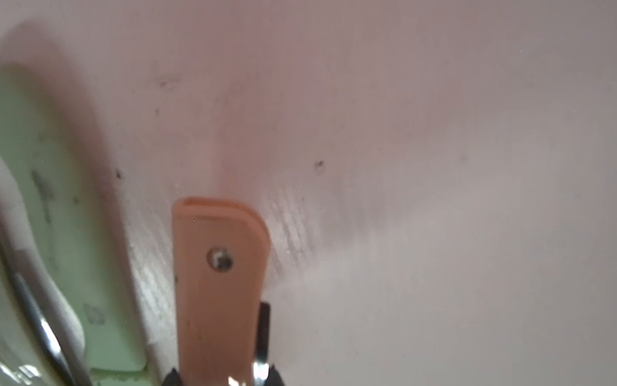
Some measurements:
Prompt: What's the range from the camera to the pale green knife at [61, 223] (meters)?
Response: 0.076 metres

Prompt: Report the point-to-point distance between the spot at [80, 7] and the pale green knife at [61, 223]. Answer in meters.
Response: 0.048 metres

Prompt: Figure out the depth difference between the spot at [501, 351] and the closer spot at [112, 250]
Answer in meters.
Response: 0.067 metres

